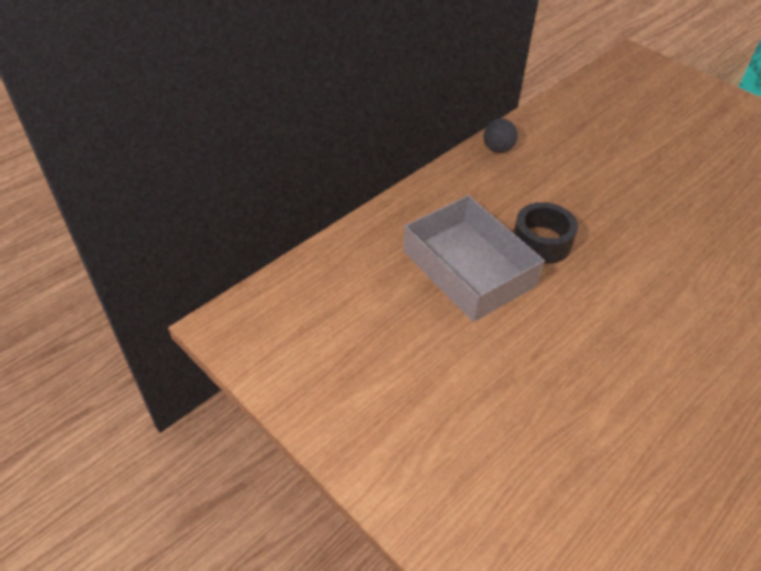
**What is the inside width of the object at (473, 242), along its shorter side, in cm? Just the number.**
13

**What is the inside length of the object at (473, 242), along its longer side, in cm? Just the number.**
18

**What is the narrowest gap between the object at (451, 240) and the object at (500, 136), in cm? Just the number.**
19

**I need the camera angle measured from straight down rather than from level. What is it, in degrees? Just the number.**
42

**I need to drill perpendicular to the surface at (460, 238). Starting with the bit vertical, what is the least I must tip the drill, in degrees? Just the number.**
0

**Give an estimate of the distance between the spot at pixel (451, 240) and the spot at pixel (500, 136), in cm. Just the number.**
26

